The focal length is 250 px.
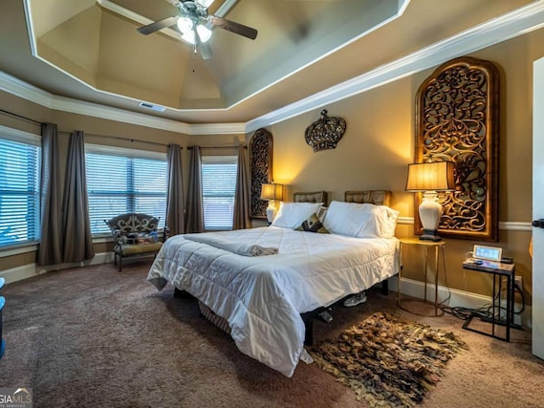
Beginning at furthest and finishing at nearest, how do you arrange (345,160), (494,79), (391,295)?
(345,160) → (391,295) → (494,79)

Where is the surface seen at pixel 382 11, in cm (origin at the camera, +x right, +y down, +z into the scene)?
(108, -186, 241)

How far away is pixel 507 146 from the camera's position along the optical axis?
2.33 metres

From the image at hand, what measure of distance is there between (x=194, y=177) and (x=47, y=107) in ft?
8.43

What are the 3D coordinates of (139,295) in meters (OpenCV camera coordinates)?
(-1.59, 1.10, 3.06)

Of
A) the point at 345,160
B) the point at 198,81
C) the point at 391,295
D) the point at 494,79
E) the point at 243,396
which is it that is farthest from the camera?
the point at 198,81

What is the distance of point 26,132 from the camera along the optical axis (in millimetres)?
3818

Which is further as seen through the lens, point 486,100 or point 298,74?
point 298,74

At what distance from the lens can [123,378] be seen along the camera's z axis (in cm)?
163

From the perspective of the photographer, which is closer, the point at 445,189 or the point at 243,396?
the point at 243,396

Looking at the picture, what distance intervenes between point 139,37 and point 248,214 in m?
3.44

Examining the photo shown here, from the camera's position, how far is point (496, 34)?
7.74 feet

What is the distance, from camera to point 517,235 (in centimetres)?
227

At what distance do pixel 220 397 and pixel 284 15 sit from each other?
3.80 meters

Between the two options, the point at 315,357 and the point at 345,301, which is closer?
the point at 315,357

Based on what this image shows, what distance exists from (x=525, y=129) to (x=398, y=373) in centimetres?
238

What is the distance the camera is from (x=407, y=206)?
3032mm

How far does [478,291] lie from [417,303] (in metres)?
0.58

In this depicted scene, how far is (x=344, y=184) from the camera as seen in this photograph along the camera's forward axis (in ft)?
12.3

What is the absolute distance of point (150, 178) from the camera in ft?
17.1

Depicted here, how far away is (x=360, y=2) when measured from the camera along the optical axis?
8.34ft

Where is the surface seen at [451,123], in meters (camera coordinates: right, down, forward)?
(1.92, -0.86, 2.64)

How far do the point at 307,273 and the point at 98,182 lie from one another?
4537 mm
